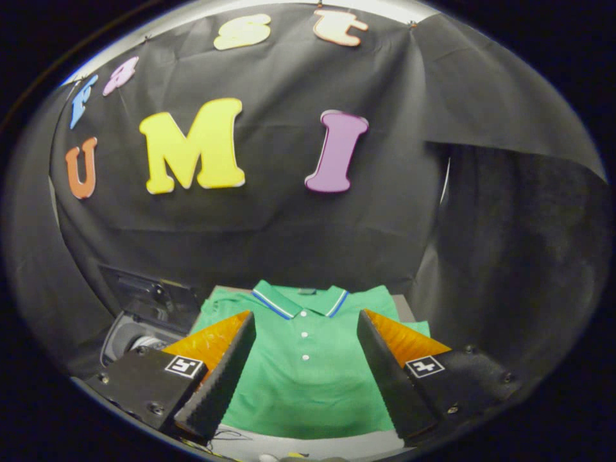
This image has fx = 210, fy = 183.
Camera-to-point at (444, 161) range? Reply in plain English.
52.6 centimetres from the camera.
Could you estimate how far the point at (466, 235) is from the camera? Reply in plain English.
It's about 45.9 centimetres away.
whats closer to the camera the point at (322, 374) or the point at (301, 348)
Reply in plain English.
That would be the point at (322, 374).
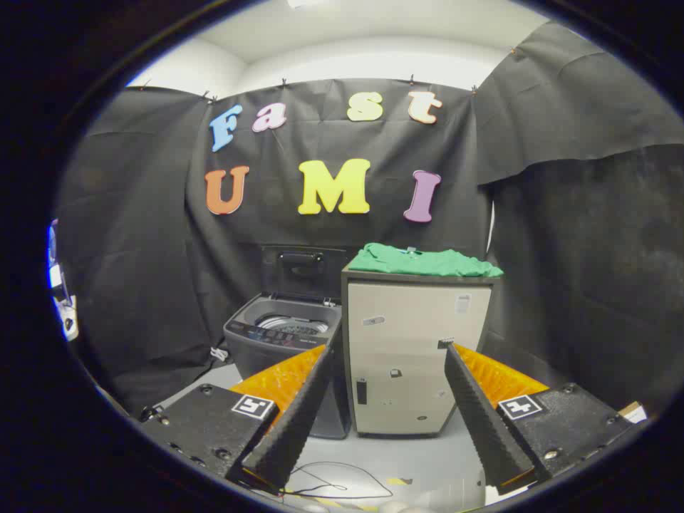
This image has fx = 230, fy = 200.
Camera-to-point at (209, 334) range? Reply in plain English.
127.5 centimetres from the camera.
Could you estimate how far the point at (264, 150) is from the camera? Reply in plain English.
It's about 111.8 centimetres away.
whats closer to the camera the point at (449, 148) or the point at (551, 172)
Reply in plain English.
That would be the point at (551, 172).
